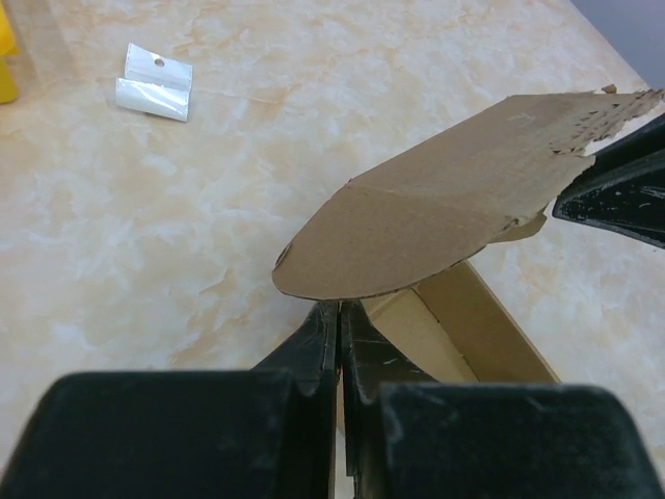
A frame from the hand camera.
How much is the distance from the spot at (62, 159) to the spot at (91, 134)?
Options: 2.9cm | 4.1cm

2.9cm

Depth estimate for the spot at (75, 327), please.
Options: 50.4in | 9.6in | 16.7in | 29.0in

9.6in

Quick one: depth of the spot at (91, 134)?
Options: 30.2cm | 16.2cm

30.2cm

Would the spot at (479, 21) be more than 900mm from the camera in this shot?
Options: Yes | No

No

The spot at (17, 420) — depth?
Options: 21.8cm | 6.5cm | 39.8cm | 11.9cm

21.8cm

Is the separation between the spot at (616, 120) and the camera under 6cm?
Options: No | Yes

No

